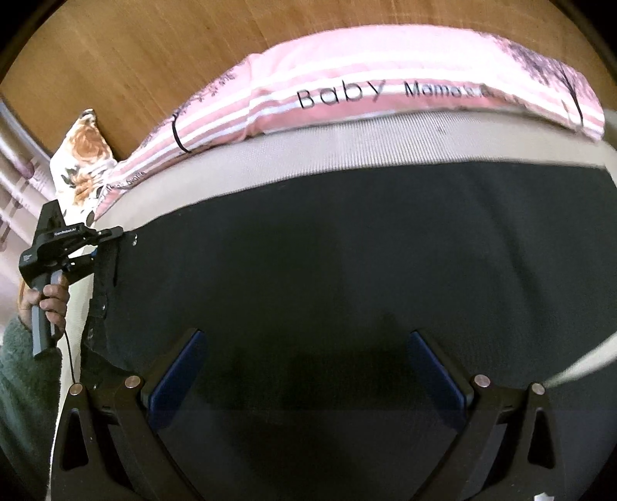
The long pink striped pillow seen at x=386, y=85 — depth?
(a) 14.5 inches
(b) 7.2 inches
b
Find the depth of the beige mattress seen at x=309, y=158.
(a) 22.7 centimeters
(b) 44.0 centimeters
a
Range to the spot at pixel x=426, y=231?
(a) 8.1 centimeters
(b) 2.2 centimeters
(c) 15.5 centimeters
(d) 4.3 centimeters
c
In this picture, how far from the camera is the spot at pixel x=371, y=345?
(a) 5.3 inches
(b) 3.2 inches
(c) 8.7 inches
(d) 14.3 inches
a
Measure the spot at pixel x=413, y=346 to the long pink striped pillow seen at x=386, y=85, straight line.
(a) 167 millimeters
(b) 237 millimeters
b
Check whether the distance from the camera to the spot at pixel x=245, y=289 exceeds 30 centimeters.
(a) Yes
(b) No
b
